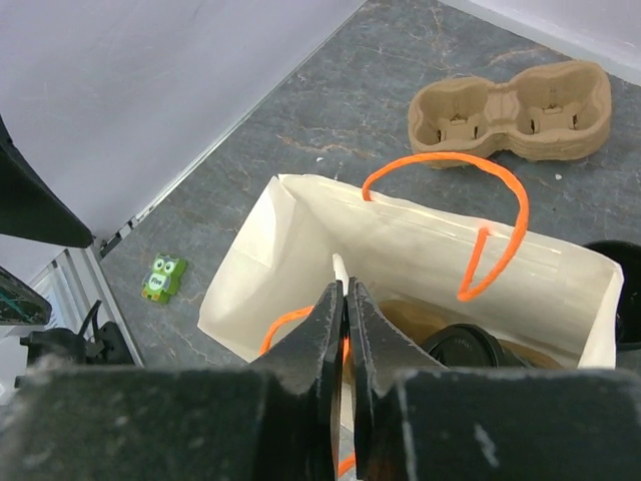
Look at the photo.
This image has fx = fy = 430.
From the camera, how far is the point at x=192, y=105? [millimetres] About 767 mm
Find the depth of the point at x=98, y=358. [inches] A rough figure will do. About 24 in
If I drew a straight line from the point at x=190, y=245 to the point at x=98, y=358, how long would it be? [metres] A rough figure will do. About 0.20 m
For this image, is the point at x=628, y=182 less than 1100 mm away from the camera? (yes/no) Yes
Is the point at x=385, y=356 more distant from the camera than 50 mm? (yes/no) Yes
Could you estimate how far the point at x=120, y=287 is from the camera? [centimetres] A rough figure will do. About 71 cm
